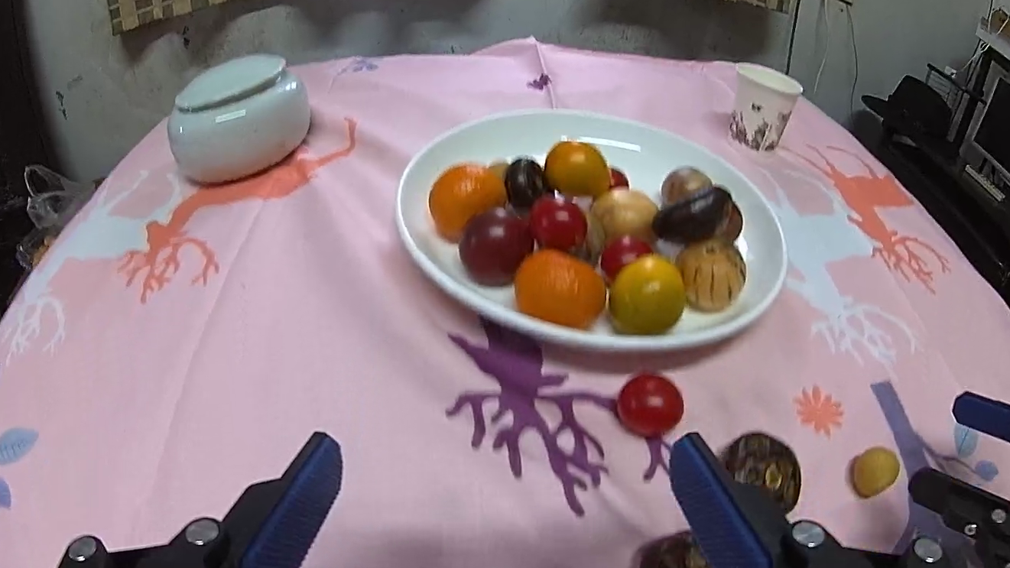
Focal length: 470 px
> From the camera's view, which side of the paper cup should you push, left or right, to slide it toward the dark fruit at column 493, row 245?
right
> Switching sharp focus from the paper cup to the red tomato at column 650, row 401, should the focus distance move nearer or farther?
nearer
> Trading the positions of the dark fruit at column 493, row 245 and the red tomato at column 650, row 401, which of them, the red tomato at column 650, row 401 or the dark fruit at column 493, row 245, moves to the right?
the dark fruit
